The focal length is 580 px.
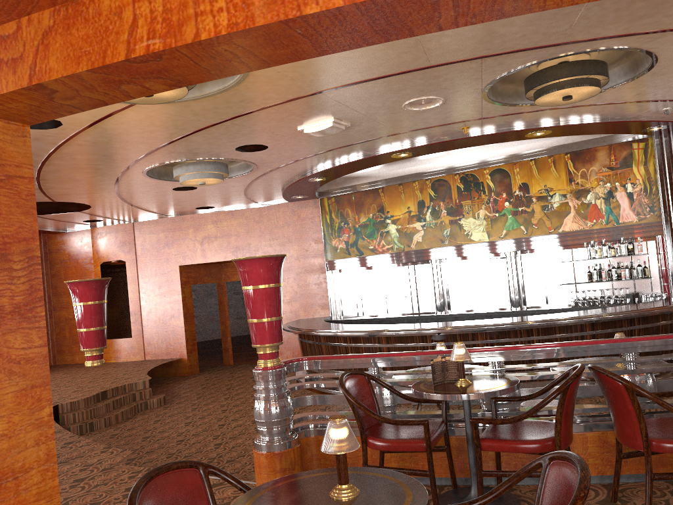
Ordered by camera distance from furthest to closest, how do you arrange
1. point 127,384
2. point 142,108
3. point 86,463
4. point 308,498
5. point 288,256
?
1. point 288,256
2. point 127,384
3. point 142,108
4. point 86,463
5. point 308,498

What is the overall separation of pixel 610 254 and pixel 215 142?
6.55 meters

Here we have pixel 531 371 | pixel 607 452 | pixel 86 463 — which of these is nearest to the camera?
pixel 607 452

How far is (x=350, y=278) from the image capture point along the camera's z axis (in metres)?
12.3

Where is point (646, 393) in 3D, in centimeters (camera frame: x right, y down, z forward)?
(153, 66, 288)

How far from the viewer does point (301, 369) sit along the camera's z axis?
4.23 m

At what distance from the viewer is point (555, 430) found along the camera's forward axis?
312 centimetres

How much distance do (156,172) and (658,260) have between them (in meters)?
7.97

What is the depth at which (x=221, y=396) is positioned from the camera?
9.99 meters

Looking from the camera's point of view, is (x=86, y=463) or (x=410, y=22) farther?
(x=86, y=463)

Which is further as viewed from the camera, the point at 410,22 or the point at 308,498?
the point at 308,498

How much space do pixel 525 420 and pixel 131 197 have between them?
8.58m

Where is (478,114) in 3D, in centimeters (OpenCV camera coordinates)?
(169, -174, 696)

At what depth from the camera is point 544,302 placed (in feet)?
33.5

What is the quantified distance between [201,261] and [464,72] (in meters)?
8.81

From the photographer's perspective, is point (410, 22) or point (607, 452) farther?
point (607, 452)

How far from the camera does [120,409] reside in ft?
29.4

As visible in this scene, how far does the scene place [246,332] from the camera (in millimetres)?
23225

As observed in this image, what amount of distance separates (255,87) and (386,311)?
730cm

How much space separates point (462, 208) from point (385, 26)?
9.51 m

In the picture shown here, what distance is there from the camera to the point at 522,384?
303 inches

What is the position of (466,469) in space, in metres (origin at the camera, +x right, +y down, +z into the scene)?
(0.85, 1.36, 3.81)

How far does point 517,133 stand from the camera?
25.8 ft
